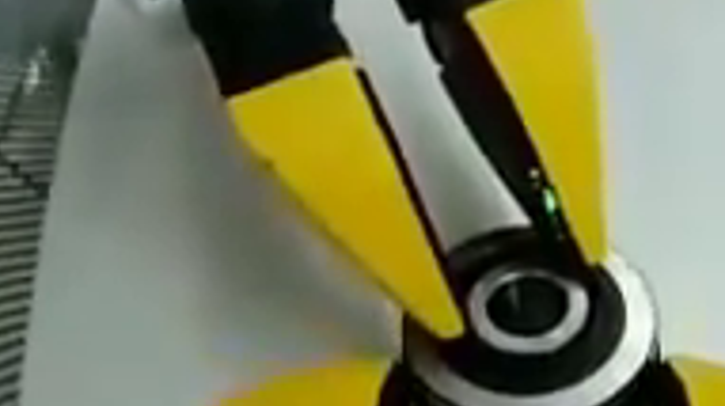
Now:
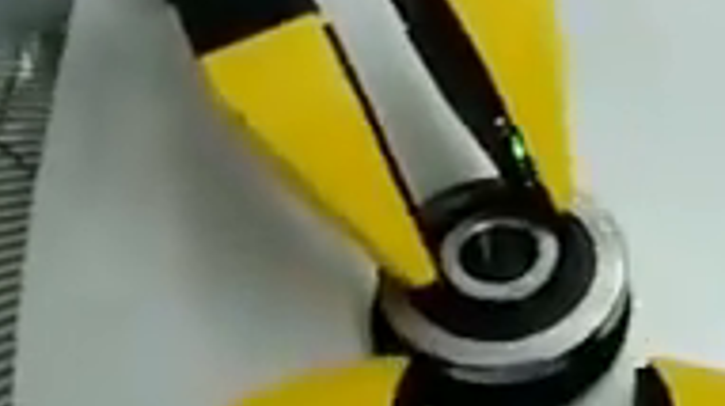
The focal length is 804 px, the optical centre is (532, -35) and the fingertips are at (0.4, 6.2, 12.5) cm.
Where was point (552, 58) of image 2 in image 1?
[589, 107]
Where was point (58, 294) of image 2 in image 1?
[68, 320]
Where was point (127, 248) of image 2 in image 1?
[139, 277]
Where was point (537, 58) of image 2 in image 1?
[573, 107]
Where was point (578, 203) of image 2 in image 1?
[610, 256]
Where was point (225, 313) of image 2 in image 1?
[240, 346]
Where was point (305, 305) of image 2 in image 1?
[324, 343]
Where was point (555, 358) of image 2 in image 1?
out of view
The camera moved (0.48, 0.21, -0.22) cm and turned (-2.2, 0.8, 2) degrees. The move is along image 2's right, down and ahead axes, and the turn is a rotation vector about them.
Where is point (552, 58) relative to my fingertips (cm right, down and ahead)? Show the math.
Same point in image 1: (589, 107)
Lens distortion: small
Corrected for the turn = (589, 107) rotated by (2.2, -0.8, -2) degrees = (582, 73)
Disparity in x = 582 - 552 = 30 px
Pixels from centre = 582 - 532 = 50 px
Depth = (focal length * move right - pixels from centre * move ahead) / disparity = (804 * 0.48 - 50 * (-0.22)) / 30 = (385.92 - (-11)) / 30 = 396.92 / 30 = 13.2 cm
Right of the camera = (x - centre x) * depth / focal length = (552 - 532) * 13.2 / 804 = 0.3 cm
Down from the camera = (y - centre y) * depth / focal length = (58 - (-35)) * 13.2 / 804 = 1.5 cm
Offset = (right, down, depth) - fingertips = (0.3, 1.5, 13.2) - (0.4, 6.2, 12.5) = (-0.1, -4.7, 0.7) cm
Between the fingers? no
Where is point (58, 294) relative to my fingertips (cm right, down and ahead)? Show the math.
Same point in image 1: (68, 320)
Lens distortion: too large to triangulate
Estimated depth ~ 13.7 cm
Right of the camera ~ -9.9 cm
Down from the camera ~ 6.9 cm
Offset = (right, down, depth) - fingertips = (-9.9, 6.9, 13.7) - (0.4, 6.2, 12.5) = (-10.3, 0.7, 1.2) cm
Between the fingers? no
